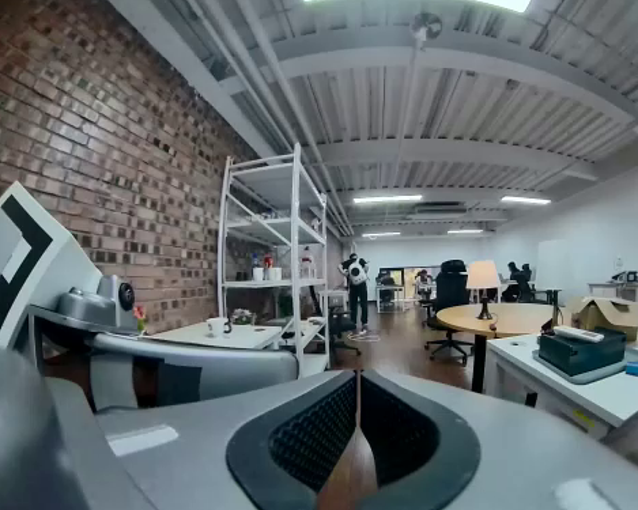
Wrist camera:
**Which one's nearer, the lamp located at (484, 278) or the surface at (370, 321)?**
lamp located at (484, 278)

